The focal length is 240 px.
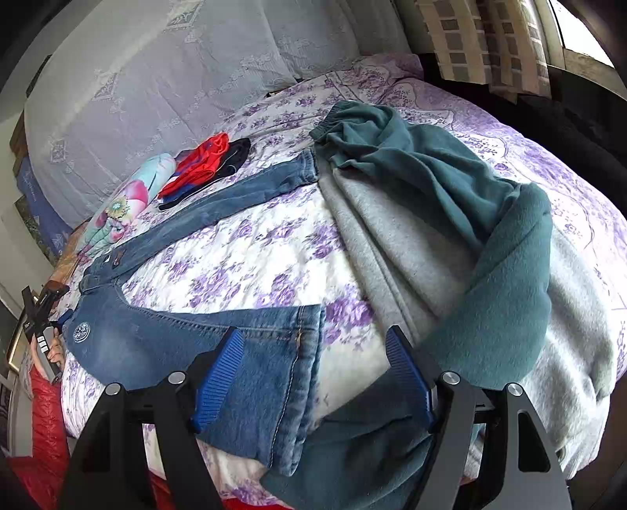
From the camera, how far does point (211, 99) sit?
0.665m

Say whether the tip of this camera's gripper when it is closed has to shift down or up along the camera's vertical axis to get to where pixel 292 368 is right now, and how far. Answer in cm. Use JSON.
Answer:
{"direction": "down", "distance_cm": 3.2}

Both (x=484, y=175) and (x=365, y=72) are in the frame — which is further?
(x=365, y=72)

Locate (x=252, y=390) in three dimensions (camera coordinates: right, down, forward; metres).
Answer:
(-0.043, 0.084, 0.148)

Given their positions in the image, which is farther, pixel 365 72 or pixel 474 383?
pixel 365 72

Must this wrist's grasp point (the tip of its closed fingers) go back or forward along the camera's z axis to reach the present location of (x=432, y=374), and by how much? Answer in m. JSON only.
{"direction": "back", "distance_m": 0.056}

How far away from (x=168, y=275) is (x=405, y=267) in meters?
0.324

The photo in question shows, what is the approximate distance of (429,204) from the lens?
199 millimetres

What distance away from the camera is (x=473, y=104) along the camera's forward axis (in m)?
0.354

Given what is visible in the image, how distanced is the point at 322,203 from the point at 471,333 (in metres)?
0.239

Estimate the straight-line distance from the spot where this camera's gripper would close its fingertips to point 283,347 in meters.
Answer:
0.051

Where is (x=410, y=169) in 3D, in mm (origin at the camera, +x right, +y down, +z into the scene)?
(95, -98, 213)

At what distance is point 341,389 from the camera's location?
14.1cm

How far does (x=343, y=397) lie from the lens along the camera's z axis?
0.137 metres

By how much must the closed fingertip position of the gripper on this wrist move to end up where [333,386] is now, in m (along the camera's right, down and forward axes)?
(0.011, 0.040, 0.015)

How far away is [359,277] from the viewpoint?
0.196m

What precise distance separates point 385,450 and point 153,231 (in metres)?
0.583

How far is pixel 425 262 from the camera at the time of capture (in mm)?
168

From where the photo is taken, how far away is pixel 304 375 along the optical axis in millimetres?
149

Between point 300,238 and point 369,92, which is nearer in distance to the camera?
point 300,238

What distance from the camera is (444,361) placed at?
0.343 feet

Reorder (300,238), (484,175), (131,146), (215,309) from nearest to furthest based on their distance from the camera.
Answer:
(484,175)
(215,309)
(300,238)
(131,146)

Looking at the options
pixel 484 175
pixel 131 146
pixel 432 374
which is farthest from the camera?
pixel 131 146

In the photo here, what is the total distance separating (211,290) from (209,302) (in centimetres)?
1.8

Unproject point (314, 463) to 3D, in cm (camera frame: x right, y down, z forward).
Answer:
(-0.1, 11.8, 11.1)

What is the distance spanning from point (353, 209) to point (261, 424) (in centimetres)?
21.7

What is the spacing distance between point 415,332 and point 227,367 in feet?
0.373
